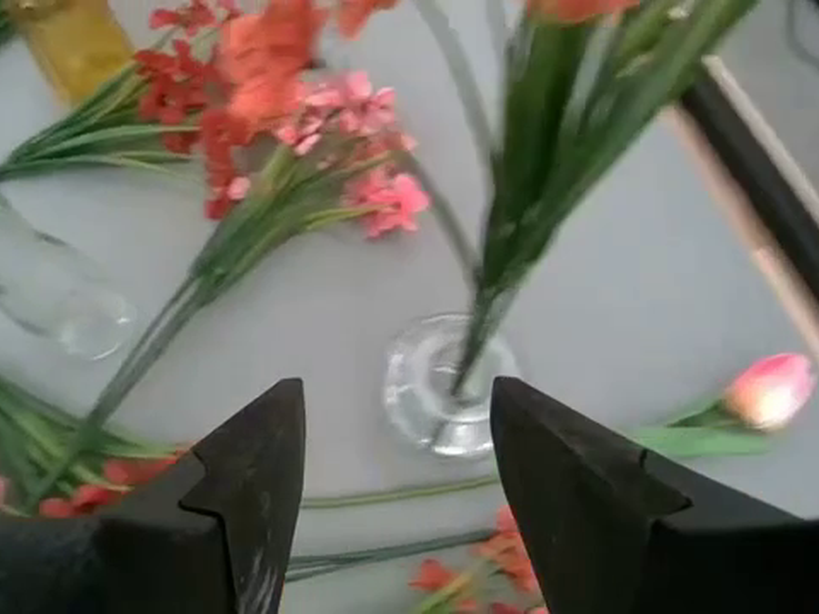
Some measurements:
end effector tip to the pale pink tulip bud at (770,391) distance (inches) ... 11.8
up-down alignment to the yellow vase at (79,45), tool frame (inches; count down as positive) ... -3.6
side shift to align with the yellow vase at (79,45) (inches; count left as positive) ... 7.3
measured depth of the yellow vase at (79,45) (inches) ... 14.0
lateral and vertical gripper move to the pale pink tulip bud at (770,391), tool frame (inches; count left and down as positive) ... (-8.9, 3.7)
